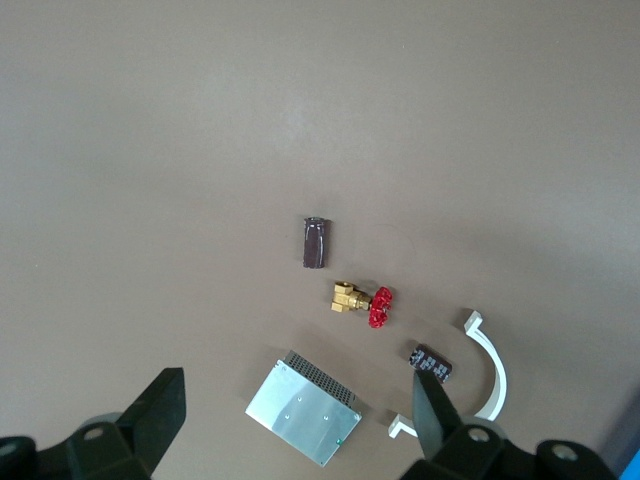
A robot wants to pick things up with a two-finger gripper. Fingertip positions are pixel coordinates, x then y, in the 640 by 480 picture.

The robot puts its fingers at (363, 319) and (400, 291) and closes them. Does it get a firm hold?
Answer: Yes

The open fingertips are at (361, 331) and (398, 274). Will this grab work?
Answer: Yes

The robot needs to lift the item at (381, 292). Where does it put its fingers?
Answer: [[370, 329], [389, 276]]

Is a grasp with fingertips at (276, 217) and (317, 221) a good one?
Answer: No

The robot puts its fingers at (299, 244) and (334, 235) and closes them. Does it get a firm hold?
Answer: Yes

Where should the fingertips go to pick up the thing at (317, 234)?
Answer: [[300, 240], [334, 242]]

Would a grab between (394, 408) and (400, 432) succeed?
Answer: Yes

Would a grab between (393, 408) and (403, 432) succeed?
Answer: Yes

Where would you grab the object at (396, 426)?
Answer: [[391, 406], [406, 435]]

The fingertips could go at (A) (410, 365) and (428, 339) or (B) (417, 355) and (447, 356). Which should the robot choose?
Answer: A

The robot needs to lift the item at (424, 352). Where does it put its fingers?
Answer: [[425, 367], [439, 344]]

